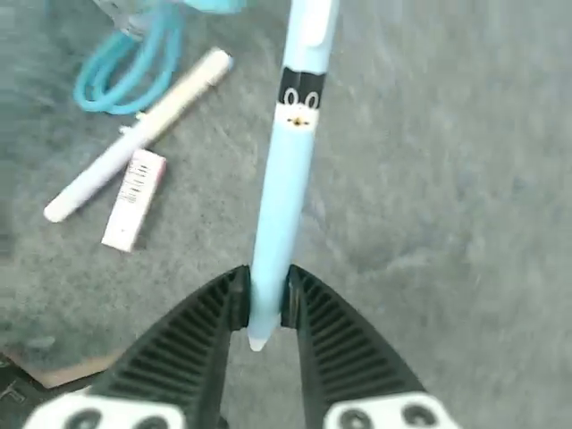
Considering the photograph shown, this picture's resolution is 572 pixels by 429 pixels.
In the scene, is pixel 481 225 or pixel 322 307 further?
pixel 481 225

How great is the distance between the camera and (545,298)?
1.005 ft

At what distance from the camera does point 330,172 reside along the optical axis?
269mm

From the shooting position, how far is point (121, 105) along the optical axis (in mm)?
241

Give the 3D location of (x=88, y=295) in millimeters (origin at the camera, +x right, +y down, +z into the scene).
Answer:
(-123, 48, 240)

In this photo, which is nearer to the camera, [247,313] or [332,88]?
[247,313]

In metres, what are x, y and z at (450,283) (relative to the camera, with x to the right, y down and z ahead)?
(0.111, 0.049, 0.289)

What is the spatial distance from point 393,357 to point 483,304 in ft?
0.776

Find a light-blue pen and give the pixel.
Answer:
[291, 152]

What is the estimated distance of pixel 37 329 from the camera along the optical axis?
0.235 meters

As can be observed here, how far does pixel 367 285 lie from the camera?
0.902 feet

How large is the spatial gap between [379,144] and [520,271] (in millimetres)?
144

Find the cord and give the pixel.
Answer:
(135, 63)

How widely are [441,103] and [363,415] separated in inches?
10.19

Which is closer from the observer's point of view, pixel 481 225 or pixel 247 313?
pixel 247 313

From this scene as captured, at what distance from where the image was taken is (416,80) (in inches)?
11.12

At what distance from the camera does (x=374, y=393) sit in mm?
81

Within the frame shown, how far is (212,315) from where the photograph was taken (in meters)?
0.105

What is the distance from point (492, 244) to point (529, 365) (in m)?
0.098
